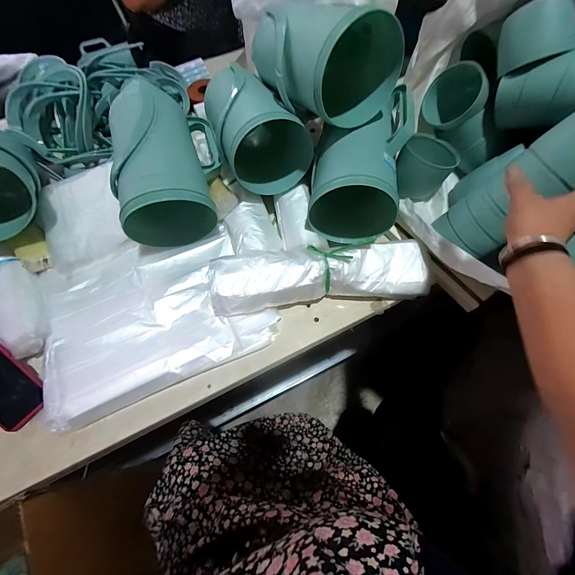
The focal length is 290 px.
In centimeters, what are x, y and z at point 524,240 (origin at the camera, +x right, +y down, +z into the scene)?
(26.5, -5.3, 32.6)

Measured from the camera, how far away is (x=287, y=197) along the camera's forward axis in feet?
2.057

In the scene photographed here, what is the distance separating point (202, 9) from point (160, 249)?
1058 millimetres

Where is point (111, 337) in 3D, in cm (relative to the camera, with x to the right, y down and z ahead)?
(-31.5, 8.9, 52.3)

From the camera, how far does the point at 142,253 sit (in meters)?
0.591

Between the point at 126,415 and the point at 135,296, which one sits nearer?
the point at 126,415

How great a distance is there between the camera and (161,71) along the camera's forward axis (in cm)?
86.8

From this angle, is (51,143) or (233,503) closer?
(233,503)

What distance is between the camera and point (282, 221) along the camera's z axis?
2.032 ft

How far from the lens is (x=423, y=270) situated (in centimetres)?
54.3

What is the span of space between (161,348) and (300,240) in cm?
33.0

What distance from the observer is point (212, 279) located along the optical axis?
528 mm

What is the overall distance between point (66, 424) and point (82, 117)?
2.272 feet

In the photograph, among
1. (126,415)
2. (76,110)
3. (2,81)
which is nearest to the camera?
(126,415)

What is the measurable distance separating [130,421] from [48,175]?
66.0 cm

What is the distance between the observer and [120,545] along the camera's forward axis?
50.5cm

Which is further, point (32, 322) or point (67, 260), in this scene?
point (67, 260)

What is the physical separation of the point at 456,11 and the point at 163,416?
34.18 inches

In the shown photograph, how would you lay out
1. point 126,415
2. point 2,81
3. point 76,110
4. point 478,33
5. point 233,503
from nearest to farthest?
point 233,503 → point 126,415 → point 478,33 → point 76,110 → point 2,81

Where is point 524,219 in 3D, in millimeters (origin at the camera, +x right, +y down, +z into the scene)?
(268, -77, 329)

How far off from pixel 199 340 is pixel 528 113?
67.1cm

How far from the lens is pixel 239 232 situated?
1.900 feet

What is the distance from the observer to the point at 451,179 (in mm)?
604
